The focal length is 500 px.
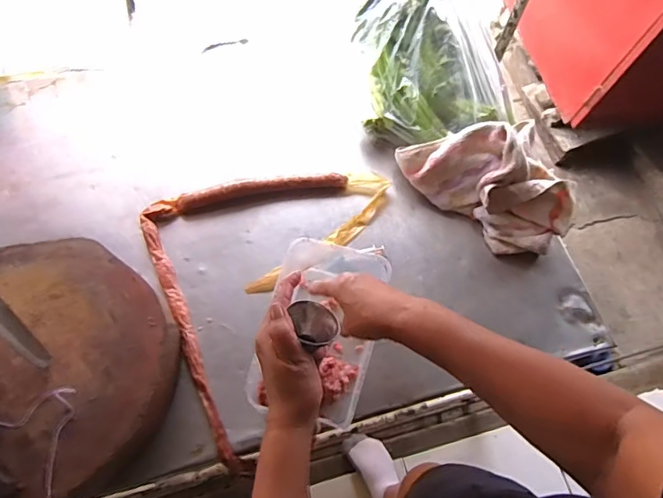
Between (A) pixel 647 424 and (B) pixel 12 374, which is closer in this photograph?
(A) pixel 647 424

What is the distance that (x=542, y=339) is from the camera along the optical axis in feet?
2.54

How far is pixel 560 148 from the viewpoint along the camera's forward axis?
1.62 m

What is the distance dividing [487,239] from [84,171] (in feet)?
2.26

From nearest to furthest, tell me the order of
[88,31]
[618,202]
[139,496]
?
[88,31], [139,496], [618,202]

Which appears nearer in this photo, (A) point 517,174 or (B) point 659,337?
(A) point 517,174

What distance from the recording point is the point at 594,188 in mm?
1614

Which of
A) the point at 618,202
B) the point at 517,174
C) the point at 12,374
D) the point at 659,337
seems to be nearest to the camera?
the point at 12,374

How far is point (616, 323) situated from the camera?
1465 mm

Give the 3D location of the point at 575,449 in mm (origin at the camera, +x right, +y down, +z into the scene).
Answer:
(199, 164, 407)

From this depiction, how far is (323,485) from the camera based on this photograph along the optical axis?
1.18 m

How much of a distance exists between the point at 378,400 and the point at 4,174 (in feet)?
2.43

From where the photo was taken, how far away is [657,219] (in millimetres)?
1583

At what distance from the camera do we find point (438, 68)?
0.83 meters

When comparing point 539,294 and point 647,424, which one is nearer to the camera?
point 647,424

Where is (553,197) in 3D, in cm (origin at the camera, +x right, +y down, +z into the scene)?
(35.0, -8.1, 78.7)

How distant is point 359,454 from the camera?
1218 millimetres

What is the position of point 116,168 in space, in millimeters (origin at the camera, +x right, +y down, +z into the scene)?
(-376, -140, 870)

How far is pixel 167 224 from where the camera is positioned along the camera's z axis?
2.659 ft

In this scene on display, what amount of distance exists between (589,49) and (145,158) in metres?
1.38

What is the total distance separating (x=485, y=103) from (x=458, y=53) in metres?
0.09

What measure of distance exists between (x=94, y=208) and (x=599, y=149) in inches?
60.51

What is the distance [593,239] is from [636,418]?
1.33m
